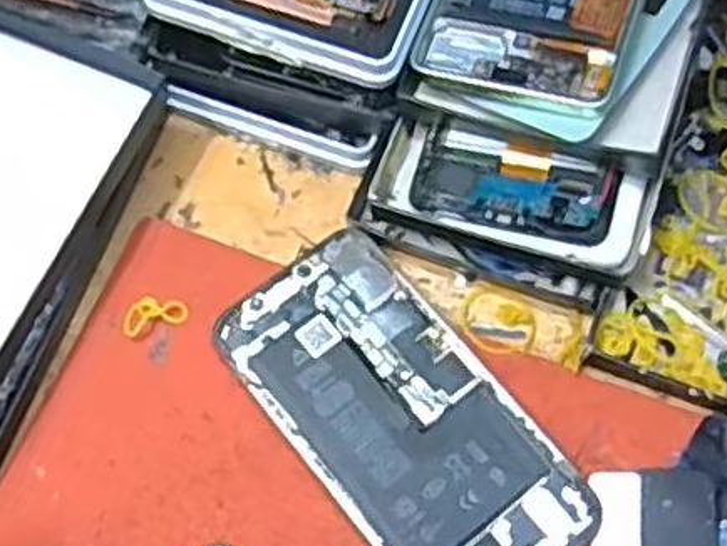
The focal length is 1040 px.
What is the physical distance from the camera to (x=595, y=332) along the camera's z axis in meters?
0.367

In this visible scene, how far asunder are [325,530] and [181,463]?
54 millimetres

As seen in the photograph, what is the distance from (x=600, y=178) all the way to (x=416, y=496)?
12.7 cm

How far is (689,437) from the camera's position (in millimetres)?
354

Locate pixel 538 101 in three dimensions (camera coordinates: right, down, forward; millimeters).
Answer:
(61, -59, 354)

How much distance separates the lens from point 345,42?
366 millimetres

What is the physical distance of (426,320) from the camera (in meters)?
0.369

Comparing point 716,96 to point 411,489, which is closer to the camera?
point 411,489

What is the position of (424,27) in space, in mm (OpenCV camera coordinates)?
(22, -89, 372)

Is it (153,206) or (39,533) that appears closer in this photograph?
(39,533)

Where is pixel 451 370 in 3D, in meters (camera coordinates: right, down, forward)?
(0.031, 0.034, 0.362)

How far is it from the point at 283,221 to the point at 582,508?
0.501 feet

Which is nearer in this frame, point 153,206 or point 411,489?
point 411,489

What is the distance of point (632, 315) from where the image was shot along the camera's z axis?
1.217ft

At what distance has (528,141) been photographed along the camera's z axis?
36.6 centimetres

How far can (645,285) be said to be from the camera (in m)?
0.377

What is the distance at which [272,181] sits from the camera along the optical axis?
40.4 cm

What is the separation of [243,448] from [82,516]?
0.184 ft

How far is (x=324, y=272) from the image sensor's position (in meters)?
0.377

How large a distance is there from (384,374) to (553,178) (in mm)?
92

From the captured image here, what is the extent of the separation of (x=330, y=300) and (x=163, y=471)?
82 millimetres
